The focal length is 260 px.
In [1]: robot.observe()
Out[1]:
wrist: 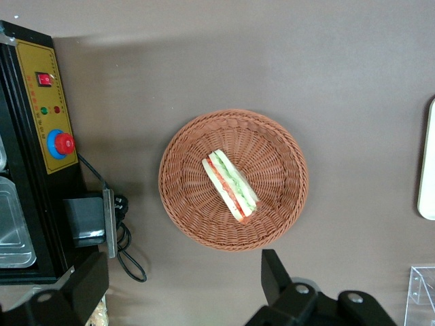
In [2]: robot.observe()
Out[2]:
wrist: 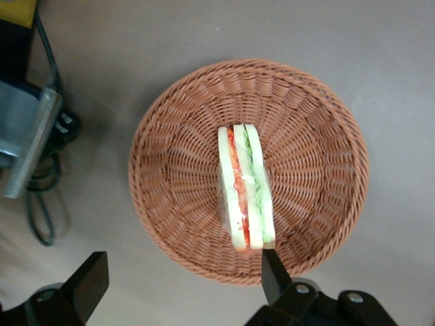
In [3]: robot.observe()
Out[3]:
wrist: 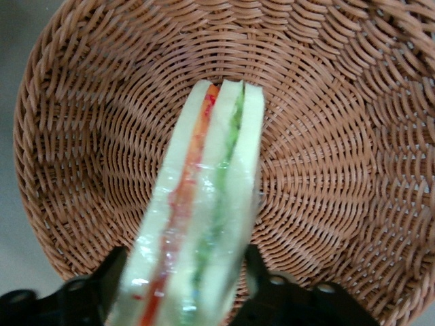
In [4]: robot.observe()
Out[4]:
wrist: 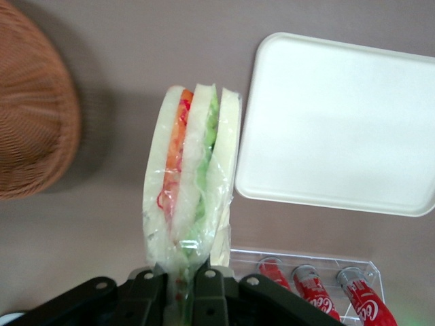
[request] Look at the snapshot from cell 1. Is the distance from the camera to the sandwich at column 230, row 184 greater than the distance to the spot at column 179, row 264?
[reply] no
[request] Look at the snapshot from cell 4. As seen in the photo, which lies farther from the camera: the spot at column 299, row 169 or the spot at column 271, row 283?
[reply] spot at column 299, row 169
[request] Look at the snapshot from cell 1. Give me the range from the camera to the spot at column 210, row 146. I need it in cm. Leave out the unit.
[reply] 54.0
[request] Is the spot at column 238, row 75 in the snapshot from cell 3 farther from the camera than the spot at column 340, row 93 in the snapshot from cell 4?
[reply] no
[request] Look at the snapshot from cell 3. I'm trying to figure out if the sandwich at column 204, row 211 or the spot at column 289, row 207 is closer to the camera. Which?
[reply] sandwich at column 204, row 211
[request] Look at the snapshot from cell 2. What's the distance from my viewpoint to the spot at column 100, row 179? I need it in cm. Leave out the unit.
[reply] 40.1
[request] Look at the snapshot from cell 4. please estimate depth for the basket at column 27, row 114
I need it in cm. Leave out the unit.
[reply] 39.4
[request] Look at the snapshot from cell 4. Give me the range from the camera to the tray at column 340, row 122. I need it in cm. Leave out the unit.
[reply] 42.6
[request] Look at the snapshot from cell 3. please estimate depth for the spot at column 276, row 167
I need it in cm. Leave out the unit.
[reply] 19.8
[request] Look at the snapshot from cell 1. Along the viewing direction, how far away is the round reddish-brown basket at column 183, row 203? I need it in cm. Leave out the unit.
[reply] 56.5
